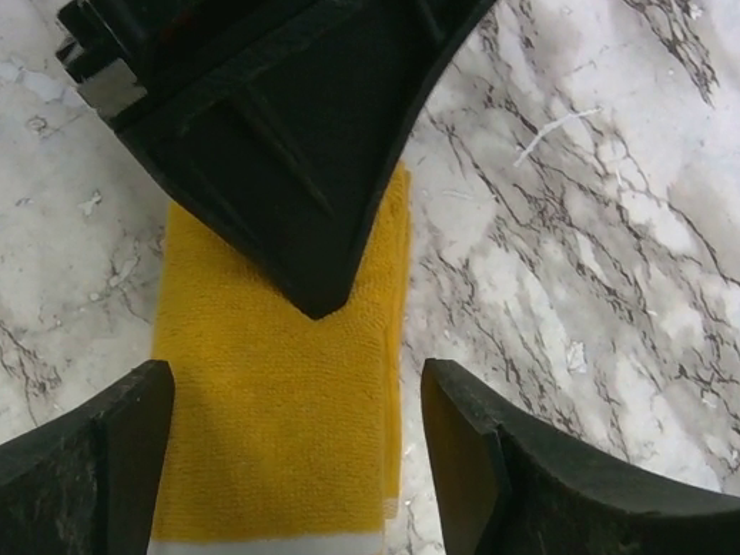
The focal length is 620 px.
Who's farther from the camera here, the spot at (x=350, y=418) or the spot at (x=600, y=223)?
the spot at (x=600, y=223)
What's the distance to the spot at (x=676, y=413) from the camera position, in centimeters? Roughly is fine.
23 centimetres
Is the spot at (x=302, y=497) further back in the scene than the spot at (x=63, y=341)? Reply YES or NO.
NO
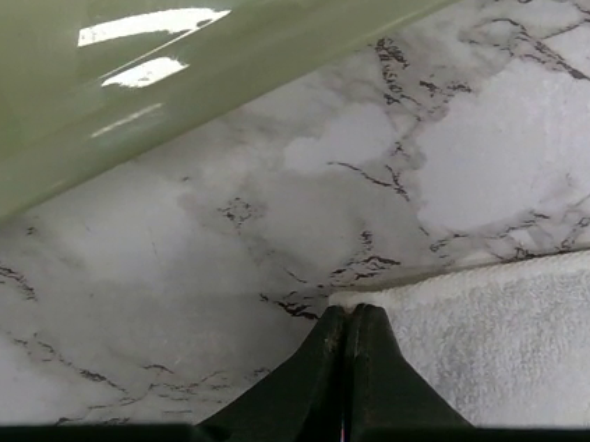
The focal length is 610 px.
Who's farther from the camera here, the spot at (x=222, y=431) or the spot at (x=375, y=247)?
the spot at (x=375, y=247)
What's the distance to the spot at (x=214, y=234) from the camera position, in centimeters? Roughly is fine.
15 centimetres
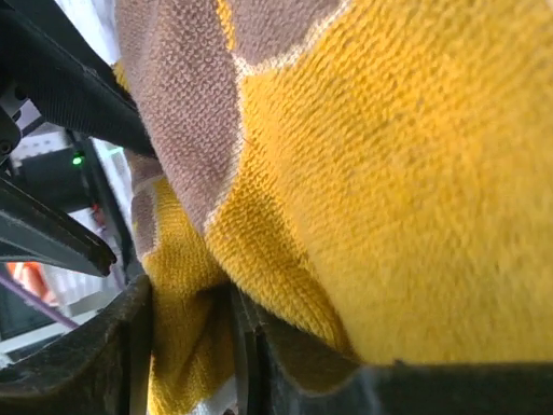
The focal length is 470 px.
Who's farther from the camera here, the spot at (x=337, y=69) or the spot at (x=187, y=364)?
the spot at (x=187, y=364)
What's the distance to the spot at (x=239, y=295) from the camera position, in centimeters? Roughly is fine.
12 centimetres
